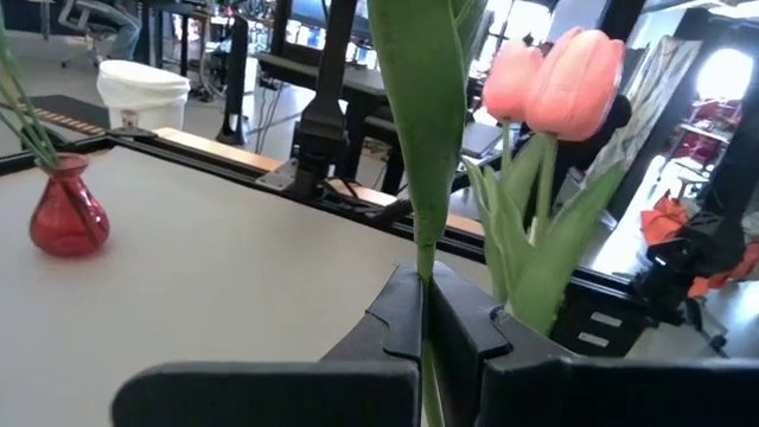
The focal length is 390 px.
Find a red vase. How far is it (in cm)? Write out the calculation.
Location: (69, 227)
Edges: (69, 153), (69, 256)
Size in the image = 256 - 153 = 103 px
Real size ≈ 10.9 cm
Depth = focal length · real size / size in the image = 390 · 10.9 / 103 = 41.3 cm
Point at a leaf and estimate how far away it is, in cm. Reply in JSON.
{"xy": [536, 300], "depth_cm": 15.9}
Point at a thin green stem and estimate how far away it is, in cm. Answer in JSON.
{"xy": [547, 138], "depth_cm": 16.9}
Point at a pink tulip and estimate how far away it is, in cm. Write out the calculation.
Location: (573, 89)
Edges: (552, 131), (602, 32)
Size in the image = √((602 - 552)² + (131 - 32)²) = 111 px
Real size ≈ 4.5 cm
Depth = focal length · real size / size in the image = 390 · 4.5 / 111 = 15.8 cm
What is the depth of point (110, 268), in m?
0.41
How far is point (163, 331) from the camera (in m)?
0.35
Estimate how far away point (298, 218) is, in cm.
59.0
